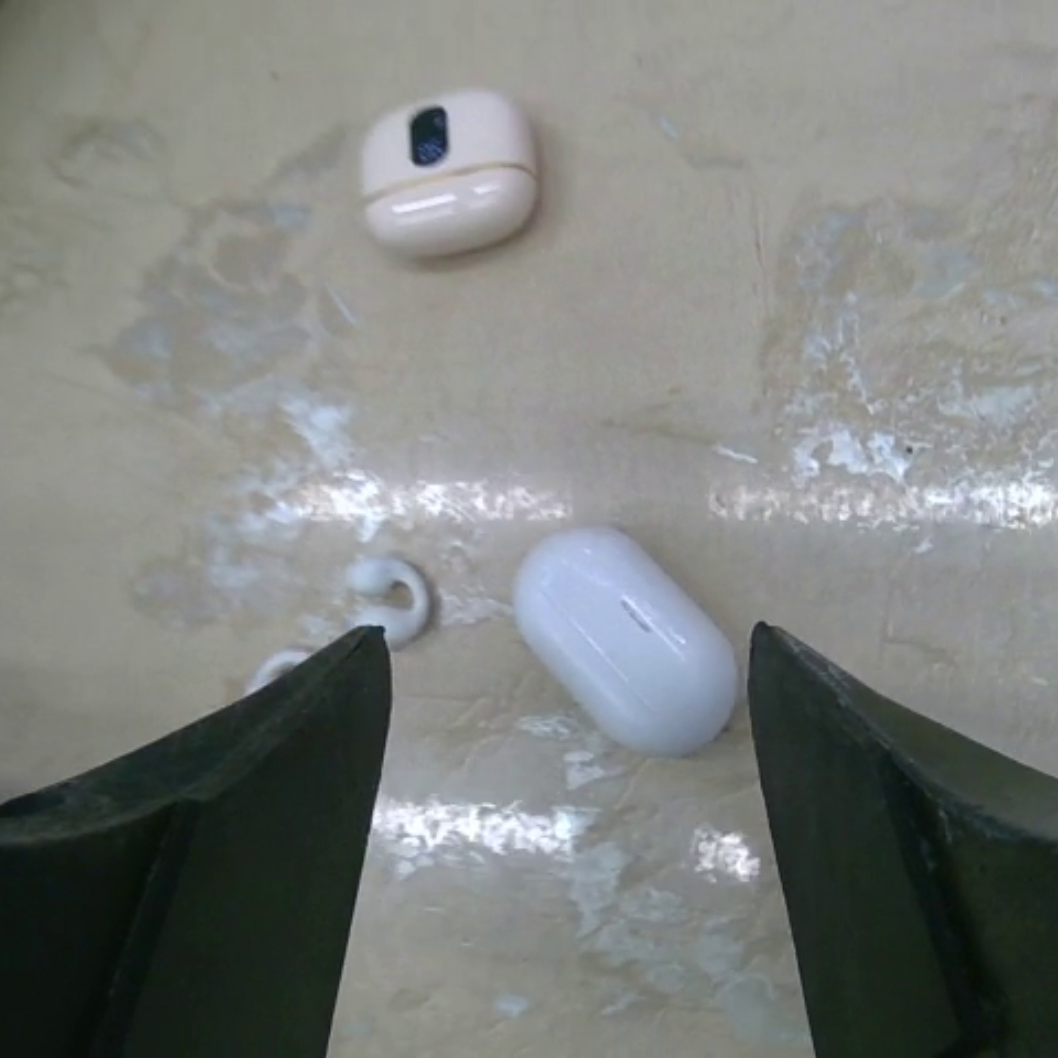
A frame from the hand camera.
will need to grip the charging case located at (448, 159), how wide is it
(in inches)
2.0 inches
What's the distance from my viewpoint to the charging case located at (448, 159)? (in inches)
9.6 inches
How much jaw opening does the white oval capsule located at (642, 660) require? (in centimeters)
3.9 centimeters
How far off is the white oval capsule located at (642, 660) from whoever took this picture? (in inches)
8.4 inches
